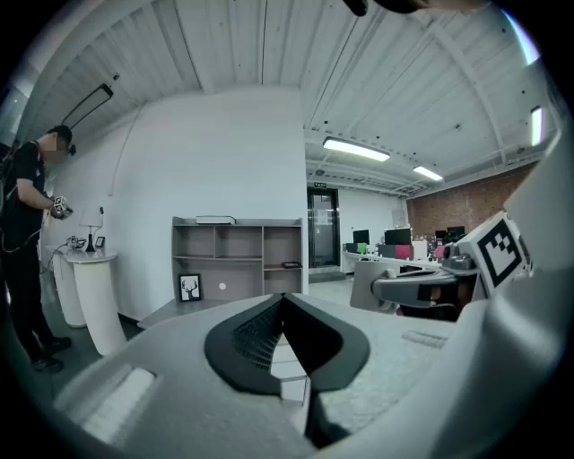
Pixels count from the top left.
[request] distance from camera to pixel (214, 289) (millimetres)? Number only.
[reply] 873
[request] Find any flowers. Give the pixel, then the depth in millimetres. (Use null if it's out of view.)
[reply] null
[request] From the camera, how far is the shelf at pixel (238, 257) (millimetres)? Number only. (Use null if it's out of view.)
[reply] 838
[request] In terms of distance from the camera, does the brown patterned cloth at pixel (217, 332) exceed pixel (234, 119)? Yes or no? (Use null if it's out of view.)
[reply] null
